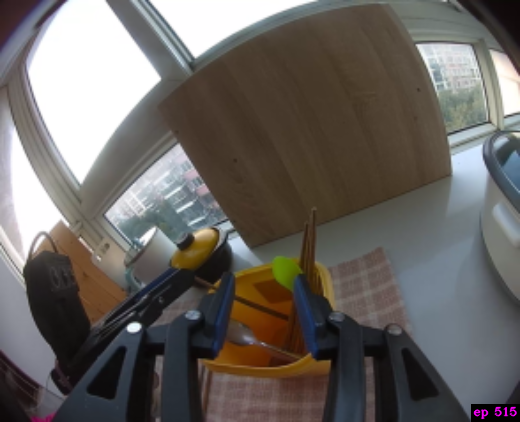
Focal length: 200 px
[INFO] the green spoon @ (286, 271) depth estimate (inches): 7.1
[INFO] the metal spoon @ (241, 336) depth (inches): 7.9
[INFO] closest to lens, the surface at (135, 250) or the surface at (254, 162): surface at (254, 162)
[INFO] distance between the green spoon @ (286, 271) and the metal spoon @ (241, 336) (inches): 3.8
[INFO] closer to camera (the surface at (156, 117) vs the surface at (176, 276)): surface at (176, 276)
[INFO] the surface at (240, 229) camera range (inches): 18.6
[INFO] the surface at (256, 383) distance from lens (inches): 9.2
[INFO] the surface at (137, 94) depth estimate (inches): 14.0
